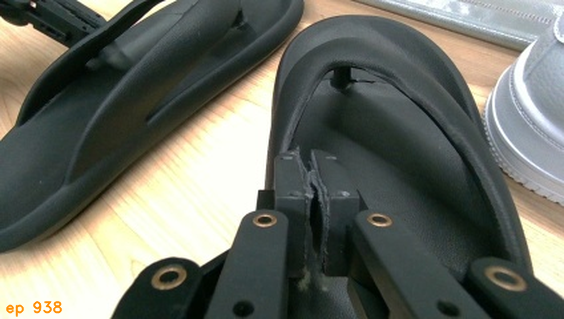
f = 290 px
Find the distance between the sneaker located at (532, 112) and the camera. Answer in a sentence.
The sneaker located at (532, 112) lies at roughly 0.122 m from the camera.
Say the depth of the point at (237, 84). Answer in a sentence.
From the viewpoint of this photo, the point at (237, 84) is 0.220 m away.
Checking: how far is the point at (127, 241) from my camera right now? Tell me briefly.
The point at (127, 241) sits 0.176 m from the camera.
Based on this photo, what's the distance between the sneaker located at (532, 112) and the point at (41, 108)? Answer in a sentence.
Between the sneaker located at (532, 112) and the point at (41, 108), the distance is 0.293 m.
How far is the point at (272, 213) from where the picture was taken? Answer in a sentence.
The camera sees the point at (272, 213) at a depth of 0.074 m.
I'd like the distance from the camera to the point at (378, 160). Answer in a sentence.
From the viewpoint of this photo, the point at (378, 160) is 0.155 m away.
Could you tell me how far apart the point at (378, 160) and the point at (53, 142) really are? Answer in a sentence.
The vector from the point at (378, 160) to the point at (53, 142) has a length of 0.209 m.
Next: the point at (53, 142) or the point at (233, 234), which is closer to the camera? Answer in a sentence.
Comparing the point at (53, 142) and the point at (233, 234), the smaller distance from the camera belongs to the point at (233, 234).
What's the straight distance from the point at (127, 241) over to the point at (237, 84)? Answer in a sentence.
From the point at (127, 241) to the point at (237, 84) it is 0.131 m.
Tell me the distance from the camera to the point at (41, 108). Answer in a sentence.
Seen from the camera, the point at (41, 108) lies at a depth of 0.207 m.
